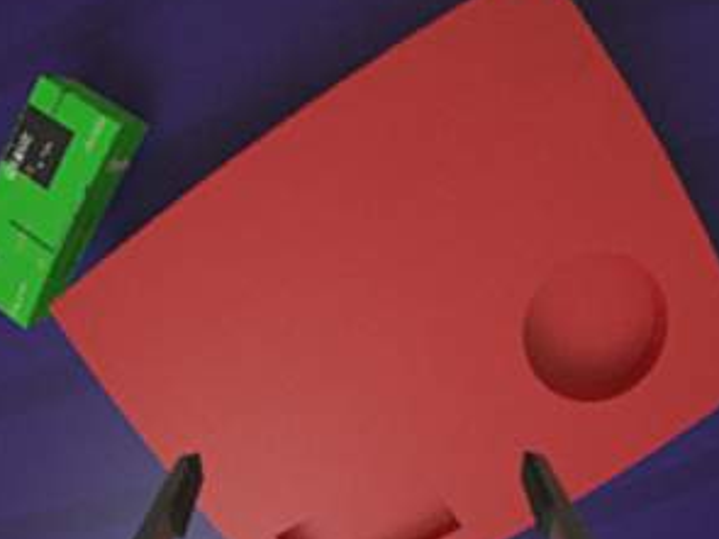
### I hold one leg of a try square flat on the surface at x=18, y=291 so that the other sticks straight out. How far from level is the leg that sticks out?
90°.

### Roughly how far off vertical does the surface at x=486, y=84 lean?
90°.

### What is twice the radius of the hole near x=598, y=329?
39 millimeters.

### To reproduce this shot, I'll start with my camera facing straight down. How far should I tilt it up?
11°.

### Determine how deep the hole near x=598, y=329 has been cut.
10 millimeters.

